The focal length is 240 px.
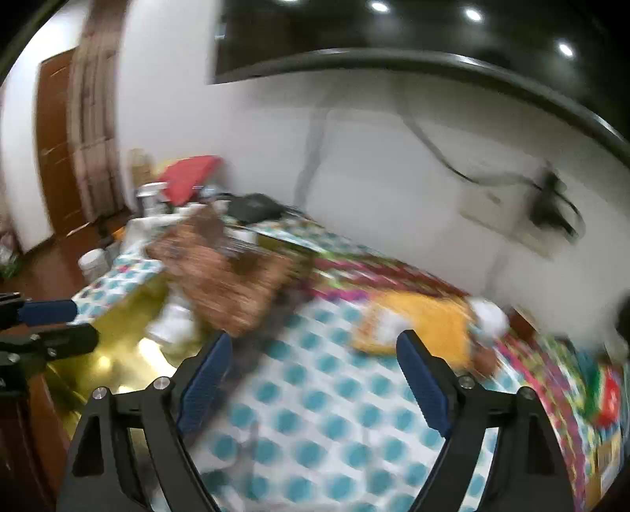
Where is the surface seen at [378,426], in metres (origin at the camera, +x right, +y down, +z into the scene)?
(0.058, 0.143, 0.179)

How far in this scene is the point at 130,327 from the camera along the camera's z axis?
8.66 inches

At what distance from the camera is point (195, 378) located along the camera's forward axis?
0.08 meters

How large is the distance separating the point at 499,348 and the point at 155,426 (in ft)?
1.19

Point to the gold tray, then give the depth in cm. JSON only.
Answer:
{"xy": [118, 339], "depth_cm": 20.4}

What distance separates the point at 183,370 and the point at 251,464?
5.30 inches

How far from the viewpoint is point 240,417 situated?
17.8 centimetres

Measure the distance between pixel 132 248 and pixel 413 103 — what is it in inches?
22.91

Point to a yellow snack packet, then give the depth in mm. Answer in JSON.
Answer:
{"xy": [417, 319], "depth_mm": 228}

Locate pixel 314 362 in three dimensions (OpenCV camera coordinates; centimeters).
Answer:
(0.0, 9.8, 23.7)

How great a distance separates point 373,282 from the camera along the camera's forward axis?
1.154 feet

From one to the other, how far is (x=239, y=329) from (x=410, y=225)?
303 millimetres

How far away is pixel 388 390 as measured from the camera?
0.21 metres

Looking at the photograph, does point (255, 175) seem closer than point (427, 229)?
No

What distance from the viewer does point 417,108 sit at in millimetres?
277

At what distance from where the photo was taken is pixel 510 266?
0.28m

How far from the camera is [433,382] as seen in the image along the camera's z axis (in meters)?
0.08

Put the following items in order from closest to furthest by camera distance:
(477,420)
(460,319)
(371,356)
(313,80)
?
(477,420) < (460,319) < (371,356) < (313,80)

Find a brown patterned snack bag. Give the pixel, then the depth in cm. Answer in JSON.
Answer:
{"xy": [224, 283], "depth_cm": 23.2}

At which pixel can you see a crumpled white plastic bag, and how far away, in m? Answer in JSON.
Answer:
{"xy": [173, 319], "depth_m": 0.213}

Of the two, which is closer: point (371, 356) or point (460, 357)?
point (460, 357)
